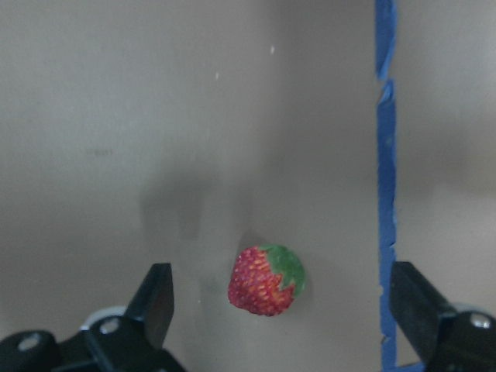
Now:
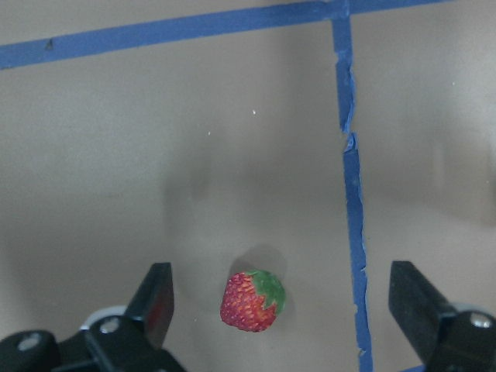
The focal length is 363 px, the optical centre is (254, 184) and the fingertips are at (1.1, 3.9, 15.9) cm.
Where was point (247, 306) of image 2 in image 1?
[261, 286]
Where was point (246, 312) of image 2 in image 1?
[260, 293]
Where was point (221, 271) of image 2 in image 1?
[229, 246]
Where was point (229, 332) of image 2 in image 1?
[239, 316]
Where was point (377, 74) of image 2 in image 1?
[425, 4]
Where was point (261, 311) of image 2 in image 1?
[277, 293]
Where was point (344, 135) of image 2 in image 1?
[380, 82]
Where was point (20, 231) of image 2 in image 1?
out of view
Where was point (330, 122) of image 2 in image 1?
[364, 66]
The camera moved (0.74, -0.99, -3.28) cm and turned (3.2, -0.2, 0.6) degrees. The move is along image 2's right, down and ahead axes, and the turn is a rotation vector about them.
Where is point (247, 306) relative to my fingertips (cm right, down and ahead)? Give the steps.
Same point in image 1: (261, 286)
Lens distortion: small
With the camera's turn undone = (261, 286) rotated by (-3.2, 0.2, -0.6) degrees = (264, 308)
Parallax in x = 264 - 247 = 17 px
Pixels from centre = 264 - 254 = 10 px
Depth = (focal length · move right - pixels from centre · move ahead) / parallax = (363 · 0.74 - 10 · (-3.28)) / 17 = (268.62 - (-32.8)) / 17 = 301.42 / 17 = 17.7 cm
Right of the camera = (x - centre x) · depth / focal length = (247 - 254) · 17.7 / 363 = -0.3 cm
Down from the camera = (y - centre y) · depth / focal length = (306 - 184) · 17.7 / 363 = 5.9 cm
Offset = (right, down, depth) - fingertips = (-0.3, 5.9, 17.7) - (1.1, 3.9, 15.9) = (-1.4, 2.0, 1.8) cm
Would the fingertips close on that exact spot? no
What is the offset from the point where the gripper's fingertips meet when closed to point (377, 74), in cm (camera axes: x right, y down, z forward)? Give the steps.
Same point in image 1: (425, 4)
Lens distortion: small
With the camera's turn undone = (425, 4) rotated by (-3.2, 0.2, -0.6) degrees = (420, 27)
Parallax in y = 27 - 74 = -47 px
Pixels from centre = 27 - 184 = -157 px
Depth = (focal length · move down - pixels from centre · move ahead) / parallax = (363 · (-0.99) - (-157) · (-3.28)) / (-47) = (-359.37 - 514.96) / (-47) = -874.33 / (-47) = 18.6 cm
Right of the camera = (x - centre x) · depth / focal length = (377 - 254) · 18.6 / 363 = 6.3 cm
Down from the camera = (y - centre y) · depth / focal length = (74 - 184) · 18.6 / 363 = -5.6 cm
Offset = (right, down, depth) - fingertips = (6.3, -5.6, 18.6) - (1.1, 3.9, 15.9) = (5.2, -9.5, 2.7) cm
Would the fingertips close on that exact spot? no
